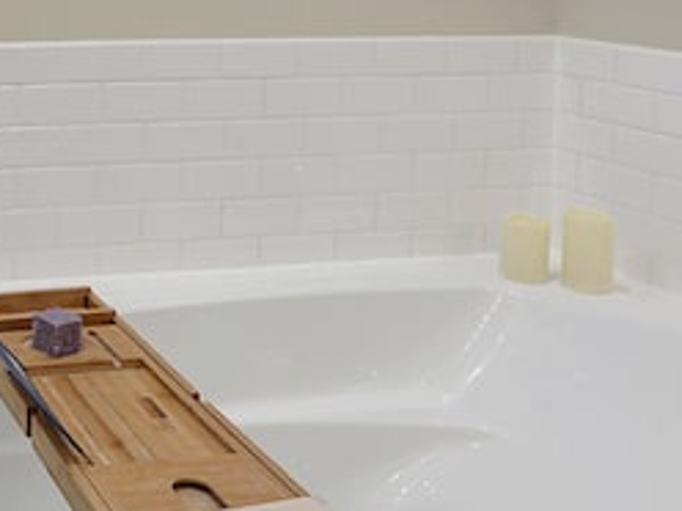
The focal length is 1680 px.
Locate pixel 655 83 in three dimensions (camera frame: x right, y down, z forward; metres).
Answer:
(0.57, -0.31, 3.07)

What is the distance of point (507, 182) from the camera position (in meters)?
3.37

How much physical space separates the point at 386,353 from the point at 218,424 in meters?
0.89

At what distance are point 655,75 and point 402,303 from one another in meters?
0.62

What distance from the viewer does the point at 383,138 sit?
3271mm

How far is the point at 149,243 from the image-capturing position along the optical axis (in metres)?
3.14

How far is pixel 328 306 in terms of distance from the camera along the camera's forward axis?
9.99 ft

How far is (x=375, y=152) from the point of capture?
327cm

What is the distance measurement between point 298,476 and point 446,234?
647mm

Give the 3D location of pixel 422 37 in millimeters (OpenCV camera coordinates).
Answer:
(157, -425, 3279)

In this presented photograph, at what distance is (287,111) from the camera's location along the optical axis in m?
3.20

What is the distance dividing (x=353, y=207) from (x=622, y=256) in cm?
52

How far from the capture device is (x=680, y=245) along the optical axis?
3034mm

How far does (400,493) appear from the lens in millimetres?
2947

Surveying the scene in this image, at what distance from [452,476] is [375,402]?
0.21 meters

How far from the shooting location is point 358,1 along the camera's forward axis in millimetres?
3228

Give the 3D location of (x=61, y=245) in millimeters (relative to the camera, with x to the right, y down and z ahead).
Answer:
(-514, -18, 3085)

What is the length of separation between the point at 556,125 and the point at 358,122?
1.39ft
